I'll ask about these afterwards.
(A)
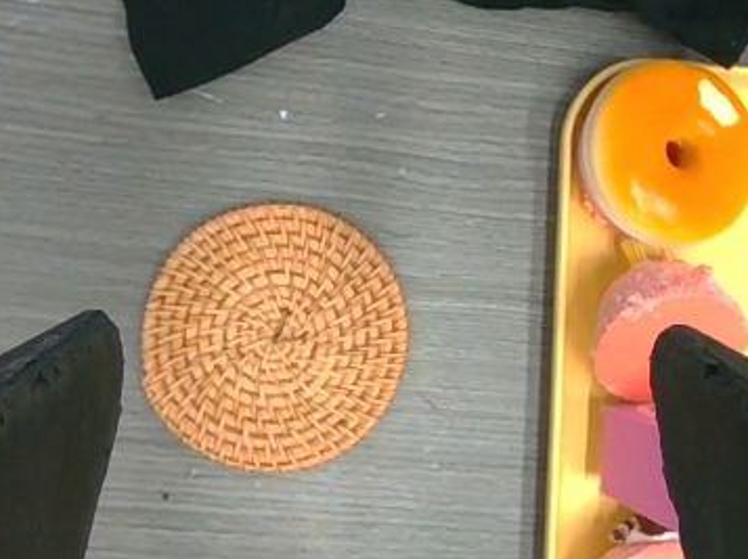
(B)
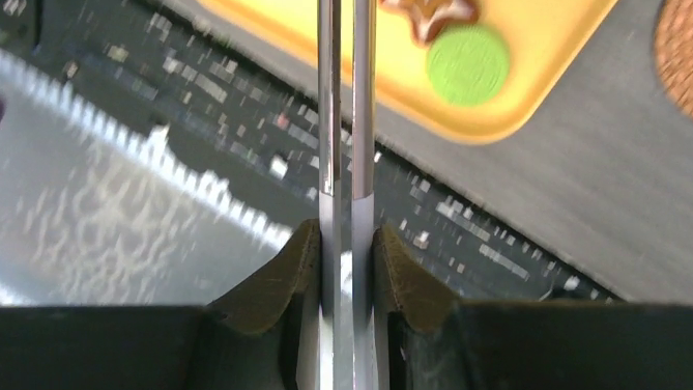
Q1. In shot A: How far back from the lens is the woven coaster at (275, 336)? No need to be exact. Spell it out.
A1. Three hundred thirty-one millimetres.

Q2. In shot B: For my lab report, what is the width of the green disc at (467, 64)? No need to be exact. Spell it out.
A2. Forty-three millimetres.

